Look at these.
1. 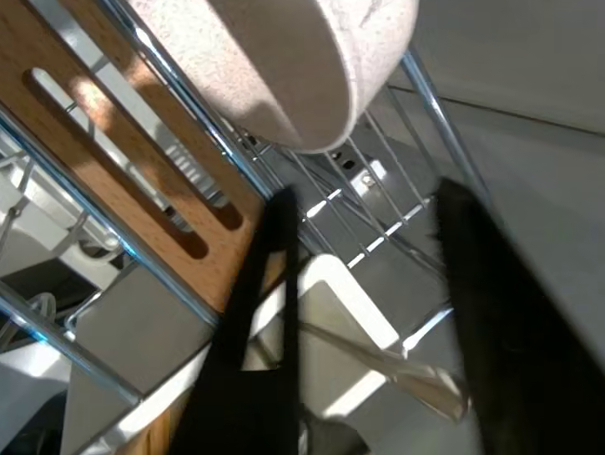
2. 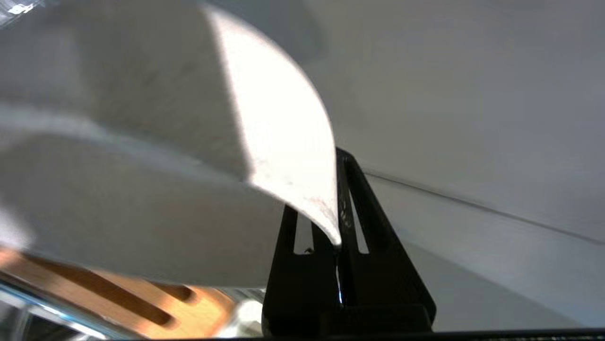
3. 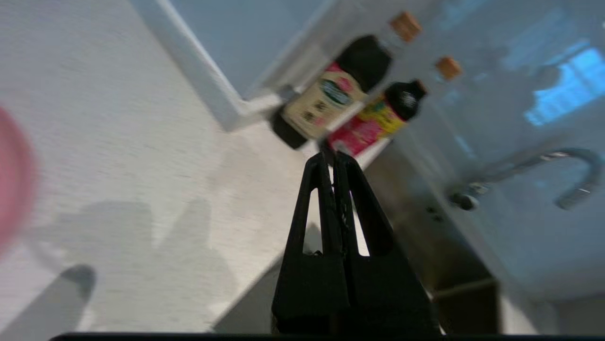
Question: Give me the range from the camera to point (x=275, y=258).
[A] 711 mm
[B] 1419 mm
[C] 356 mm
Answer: C

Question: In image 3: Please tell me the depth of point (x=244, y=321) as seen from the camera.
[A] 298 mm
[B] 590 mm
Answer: A

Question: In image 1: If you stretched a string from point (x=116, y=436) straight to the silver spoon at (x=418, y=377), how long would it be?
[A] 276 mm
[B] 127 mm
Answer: B

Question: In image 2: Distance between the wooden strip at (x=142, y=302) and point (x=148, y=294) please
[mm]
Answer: 6 mm

